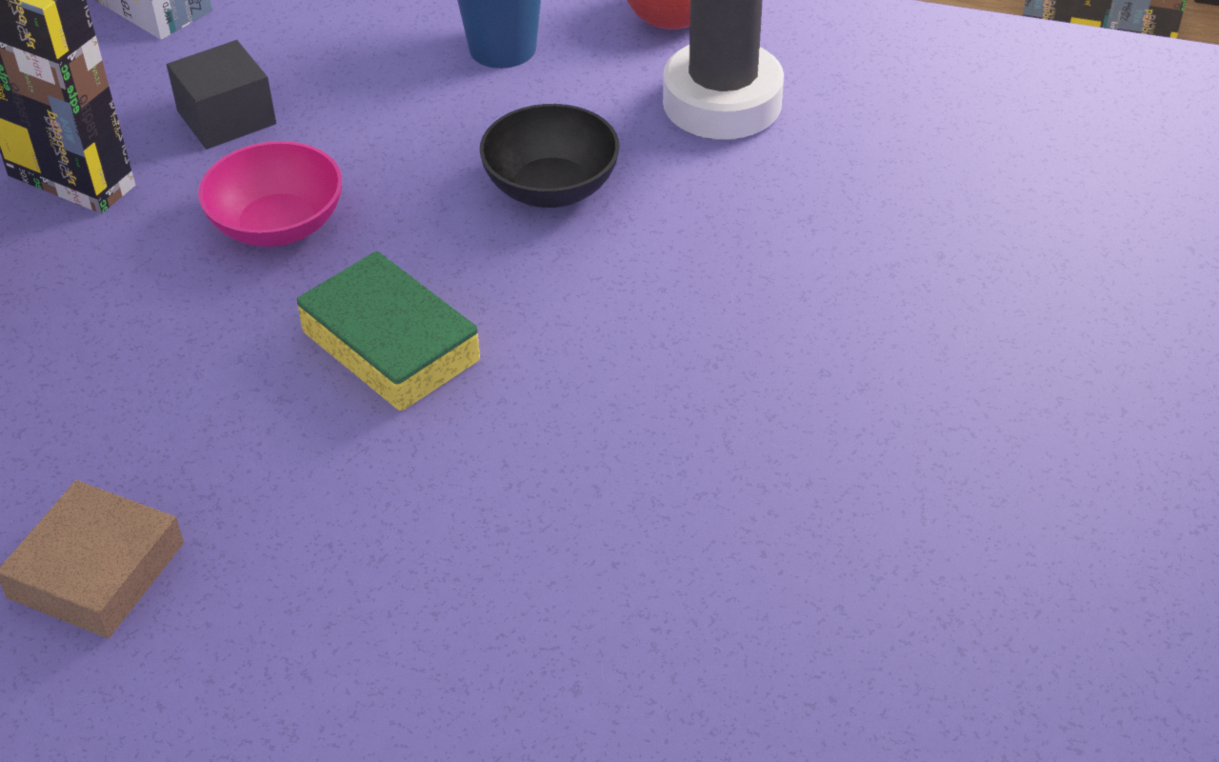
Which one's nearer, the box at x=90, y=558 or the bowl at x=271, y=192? the box
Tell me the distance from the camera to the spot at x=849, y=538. 1.09 metres
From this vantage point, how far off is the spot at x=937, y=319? 1.23 metres
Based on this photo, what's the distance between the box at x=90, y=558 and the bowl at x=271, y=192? 0.37 metres
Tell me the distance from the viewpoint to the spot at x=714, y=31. 1.32 metres
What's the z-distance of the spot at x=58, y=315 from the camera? 1.24 metres
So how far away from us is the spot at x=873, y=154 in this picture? 1.36 metres
